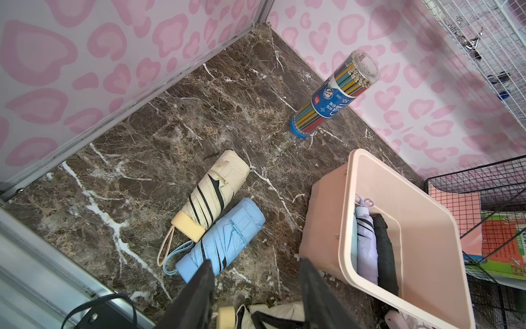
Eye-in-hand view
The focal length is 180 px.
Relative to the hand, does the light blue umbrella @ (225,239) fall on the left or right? Left
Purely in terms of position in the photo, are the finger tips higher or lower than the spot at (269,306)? Higher
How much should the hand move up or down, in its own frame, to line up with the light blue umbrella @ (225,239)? Down by 14.8cm
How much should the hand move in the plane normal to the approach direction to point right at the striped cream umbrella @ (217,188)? Left by 6.8cm and down by 9.0cm
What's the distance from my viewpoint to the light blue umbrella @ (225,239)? Approx. 29.8cm
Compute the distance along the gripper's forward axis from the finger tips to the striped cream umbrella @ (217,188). Approx. 20.3cm
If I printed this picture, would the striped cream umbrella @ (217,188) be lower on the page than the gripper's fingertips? No
